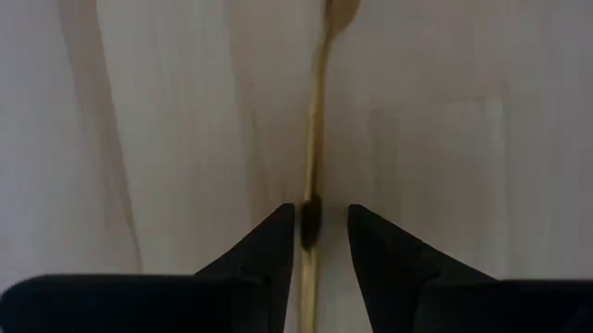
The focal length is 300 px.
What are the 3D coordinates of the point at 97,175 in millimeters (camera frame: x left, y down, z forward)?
(79, 2, 117)

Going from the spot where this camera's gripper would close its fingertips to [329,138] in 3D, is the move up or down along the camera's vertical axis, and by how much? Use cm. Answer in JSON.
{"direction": "up", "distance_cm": 3.1}

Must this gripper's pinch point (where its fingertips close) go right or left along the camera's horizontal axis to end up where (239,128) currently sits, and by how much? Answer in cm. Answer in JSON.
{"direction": "left", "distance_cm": 3.2}

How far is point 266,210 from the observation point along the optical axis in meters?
0.12

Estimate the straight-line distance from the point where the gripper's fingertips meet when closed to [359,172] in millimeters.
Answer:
23

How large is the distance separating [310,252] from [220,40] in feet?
0.29

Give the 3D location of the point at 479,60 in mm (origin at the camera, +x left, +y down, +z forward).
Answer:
(-66, -40, 108)

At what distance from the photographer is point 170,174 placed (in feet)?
0.38

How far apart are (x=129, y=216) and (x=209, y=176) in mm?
37

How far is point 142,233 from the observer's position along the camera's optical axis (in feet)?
0.39

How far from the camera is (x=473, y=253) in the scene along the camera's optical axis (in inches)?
4.60

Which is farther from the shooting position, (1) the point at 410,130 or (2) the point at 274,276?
(1) the point at 410,130

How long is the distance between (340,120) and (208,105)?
0.05m

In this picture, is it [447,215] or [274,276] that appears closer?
[274,276]

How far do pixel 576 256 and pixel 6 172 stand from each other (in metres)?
0.23

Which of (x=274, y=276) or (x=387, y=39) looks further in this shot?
(x=387, y=39)

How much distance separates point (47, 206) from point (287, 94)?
106 millimetres

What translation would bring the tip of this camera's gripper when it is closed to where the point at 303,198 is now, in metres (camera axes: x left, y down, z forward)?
(0.008, -0.008, 0.006)

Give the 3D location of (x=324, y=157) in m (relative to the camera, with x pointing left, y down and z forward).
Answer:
(-0.010, -0.005, 0.114)

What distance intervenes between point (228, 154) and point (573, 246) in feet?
0.45

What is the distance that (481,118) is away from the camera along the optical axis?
0.362ft

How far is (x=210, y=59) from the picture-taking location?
4.36 inches

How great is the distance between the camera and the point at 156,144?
0.378 ft

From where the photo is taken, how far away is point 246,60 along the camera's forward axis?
11.0 centimetres

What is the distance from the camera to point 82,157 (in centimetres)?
11.7
